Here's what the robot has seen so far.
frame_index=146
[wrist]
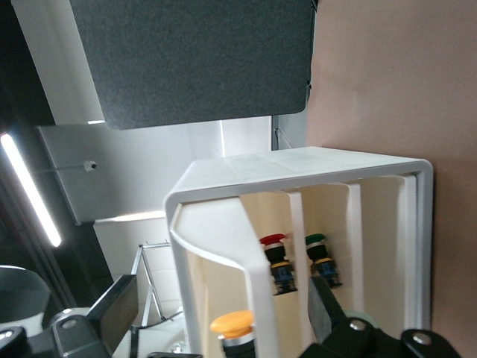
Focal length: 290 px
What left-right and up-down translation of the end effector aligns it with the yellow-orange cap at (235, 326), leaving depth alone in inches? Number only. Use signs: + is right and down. (+0.2, +3.8)
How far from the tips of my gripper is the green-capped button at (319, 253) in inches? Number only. 11.9
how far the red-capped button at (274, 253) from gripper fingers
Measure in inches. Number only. 9.2
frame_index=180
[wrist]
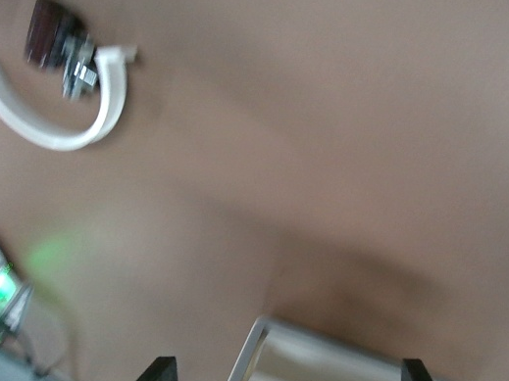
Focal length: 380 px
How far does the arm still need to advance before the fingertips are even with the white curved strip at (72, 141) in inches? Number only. 9.5
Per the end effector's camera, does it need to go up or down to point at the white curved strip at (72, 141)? up
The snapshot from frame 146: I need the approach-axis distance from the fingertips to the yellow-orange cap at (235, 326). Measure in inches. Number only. 4.9
